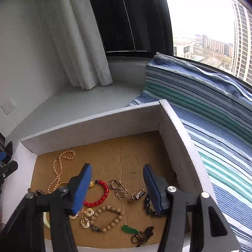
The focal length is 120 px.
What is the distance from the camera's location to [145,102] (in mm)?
432

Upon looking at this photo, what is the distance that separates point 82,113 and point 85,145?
0.18 m

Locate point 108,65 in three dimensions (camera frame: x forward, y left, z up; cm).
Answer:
(56.1, 8.4, 31.5)

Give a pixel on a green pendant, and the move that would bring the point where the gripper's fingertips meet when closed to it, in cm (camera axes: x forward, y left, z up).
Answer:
[129,229], offset (4.0, -2.0, -15.7)

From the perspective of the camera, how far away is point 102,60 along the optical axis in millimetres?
503

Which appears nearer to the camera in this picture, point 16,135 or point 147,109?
point 147,109

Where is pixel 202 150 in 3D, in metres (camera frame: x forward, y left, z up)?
(0.266, -0.206, -0.061)

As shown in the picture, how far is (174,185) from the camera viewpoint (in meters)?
0.22

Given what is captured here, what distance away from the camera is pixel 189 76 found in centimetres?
33.1

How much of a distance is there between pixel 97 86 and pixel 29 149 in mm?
465

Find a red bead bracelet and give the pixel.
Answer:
(101, 194)

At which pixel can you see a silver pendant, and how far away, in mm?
(138, 195), 215 mm

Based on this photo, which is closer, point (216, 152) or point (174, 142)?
point (174, 142)

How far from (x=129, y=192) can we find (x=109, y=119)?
17.4 centimetres

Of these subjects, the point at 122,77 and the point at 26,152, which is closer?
the point at 26,152

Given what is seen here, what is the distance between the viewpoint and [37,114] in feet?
1.85

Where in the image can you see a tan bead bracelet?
(108, 217)

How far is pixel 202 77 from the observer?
1.023 feet

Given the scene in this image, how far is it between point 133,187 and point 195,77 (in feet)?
1.23

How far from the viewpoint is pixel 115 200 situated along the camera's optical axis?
0.716ft

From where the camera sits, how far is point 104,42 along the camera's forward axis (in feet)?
2.01
